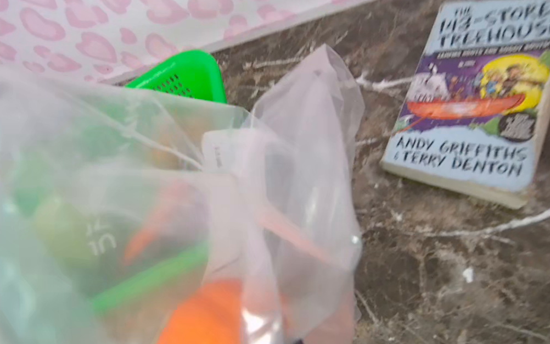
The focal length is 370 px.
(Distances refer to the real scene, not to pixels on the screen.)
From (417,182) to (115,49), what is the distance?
1.891 feet

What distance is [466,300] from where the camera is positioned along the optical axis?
0.322 metres

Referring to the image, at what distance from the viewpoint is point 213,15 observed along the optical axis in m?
0.588

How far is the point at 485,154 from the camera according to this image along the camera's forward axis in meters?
0.328

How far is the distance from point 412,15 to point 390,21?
1.06 inches

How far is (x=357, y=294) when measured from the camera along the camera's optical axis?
363 mm

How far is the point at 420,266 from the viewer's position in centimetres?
34.7

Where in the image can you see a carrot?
(155,228)

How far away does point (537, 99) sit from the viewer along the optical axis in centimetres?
32.2

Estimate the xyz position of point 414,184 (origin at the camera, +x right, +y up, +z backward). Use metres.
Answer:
(0.143, -0.011, -0.376)

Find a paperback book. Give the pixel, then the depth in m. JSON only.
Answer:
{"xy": [486, 96], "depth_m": 0.347}

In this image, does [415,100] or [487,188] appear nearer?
[487,188]

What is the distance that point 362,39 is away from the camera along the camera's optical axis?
47.5 centimetres

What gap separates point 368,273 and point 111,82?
24.30 inches

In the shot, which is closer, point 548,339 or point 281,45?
point 548,339

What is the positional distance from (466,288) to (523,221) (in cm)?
7.4

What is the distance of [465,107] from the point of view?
13.95 inches

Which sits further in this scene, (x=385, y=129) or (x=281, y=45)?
(x=281, y=45)

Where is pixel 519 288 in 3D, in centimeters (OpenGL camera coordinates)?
(20.2, -8.9, -30.8)
